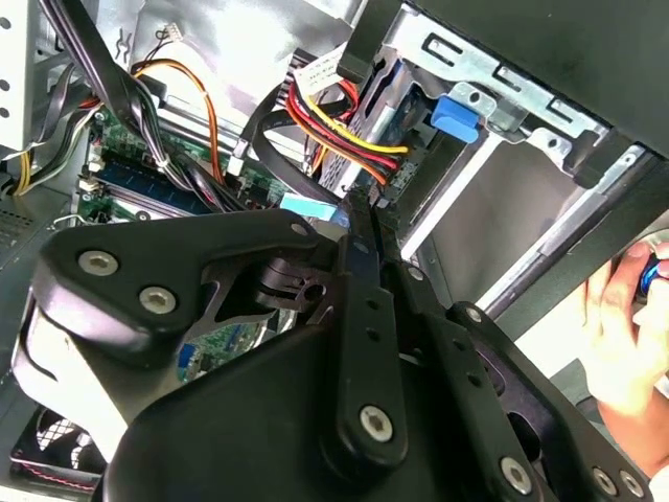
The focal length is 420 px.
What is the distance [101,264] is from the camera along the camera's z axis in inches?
2.84

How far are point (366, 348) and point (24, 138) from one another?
0.15 metres

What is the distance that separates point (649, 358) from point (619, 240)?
0.29m

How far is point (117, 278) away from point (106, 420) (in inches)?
0.90

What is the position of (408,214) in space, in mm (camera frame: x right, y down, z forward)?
(32, -14, 176)

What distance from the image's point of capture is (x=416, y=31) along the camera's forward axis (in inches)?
4.65

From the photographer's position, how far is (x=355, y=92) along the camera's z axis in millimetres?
203

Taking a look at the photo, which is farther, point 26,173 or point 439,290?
point 26,173

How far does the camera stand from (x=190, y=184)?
10.00 inches

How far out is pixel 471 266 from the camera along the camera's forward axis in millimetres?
241

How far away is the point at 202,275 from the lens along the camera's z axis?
84 millimetres

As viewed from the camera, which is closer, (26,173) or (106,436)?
(106,436)

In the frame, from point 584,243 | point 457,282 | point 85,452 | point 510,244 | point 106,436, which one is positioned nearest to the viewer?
point 106,436

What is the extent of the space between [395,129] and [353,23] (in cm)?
4.7

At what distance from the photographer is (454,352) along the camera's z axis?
0.290ft

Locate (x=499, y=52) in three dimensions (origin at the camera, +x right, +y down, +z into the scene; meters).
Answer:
(0.048, -0.056, 0.118)

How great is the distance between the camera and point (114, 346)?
0.219 feet

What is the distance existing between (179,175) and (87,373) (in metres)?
0.20

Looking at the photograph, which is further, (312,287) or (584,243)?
(584,243)

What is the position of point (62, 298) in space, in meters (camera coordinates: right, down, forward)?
(-0.043, 0.008, 0.065)

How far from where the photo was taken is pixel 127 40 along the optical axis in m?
0.22

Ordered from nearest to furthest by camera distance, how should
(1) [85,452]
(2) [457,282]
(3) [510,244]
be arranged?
(3) [510,244] → (2) [457,282] → (1) [85,452]

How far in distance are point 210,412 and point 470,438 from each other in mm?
42
